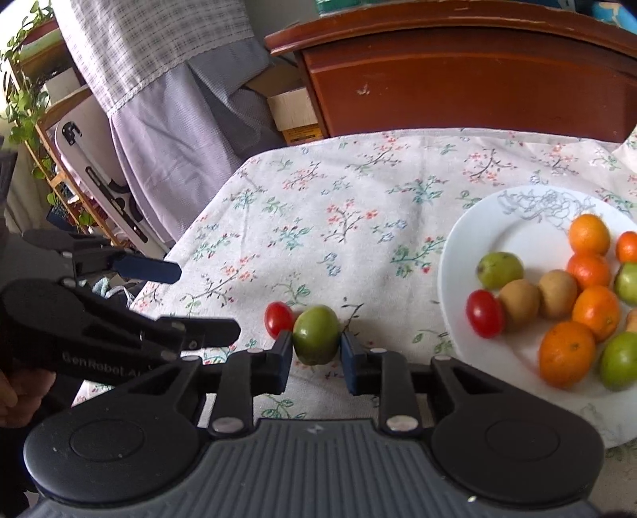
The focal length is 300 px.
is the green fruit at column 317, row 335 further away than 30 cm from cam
No

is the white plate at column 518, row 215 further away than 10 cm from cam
Yes

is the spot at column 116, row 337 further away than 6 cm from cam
Yes

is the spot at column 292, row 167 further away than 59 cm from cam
No

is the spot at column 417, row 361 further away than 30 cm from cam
No

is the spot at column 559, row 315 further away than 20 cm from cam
No

